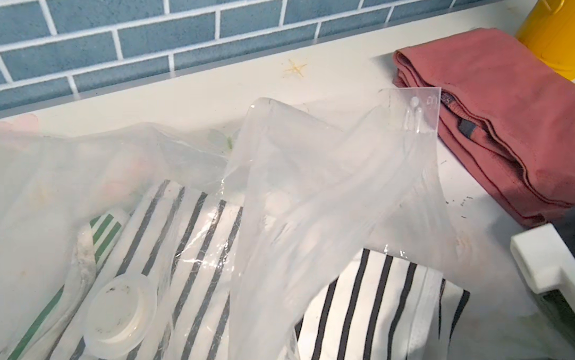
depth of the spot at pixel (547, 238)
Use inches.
10.0 inches
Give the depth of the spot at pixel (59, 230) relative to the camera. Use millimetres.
285 millimetres
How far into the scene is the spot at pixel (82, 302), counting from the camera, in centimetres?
25.3 centimetres
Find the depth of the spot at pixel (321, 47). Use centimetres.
49.3 centimetres
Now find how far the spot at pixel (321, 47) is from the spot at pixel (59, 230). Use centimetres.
37.6 centimetres
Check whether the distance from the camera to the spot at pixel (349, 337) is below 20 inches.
yes
